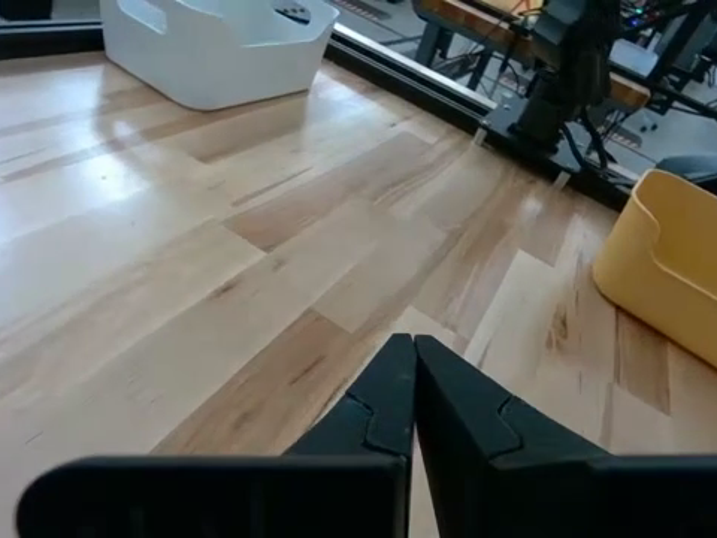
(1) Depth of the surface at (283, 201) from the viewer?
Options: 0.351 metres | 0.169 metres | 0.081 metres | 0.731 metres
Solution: 0.351 metres
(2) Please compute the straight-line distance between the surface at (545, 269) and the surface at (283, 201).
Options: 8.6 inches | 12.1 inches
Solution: 8.6 inches
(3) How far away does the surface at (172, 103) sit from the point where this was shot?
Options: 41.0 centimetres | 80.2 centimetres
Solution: 41.0 centimetres
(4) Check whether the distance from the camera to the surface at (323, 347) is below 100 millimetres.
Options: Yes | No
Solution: No
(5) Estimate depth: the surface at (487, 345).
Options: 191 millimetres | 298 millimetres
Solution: 298 millimetres
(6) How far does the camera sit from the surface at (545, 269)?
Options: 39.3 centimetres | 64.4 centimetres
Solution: 39.3 centimetres
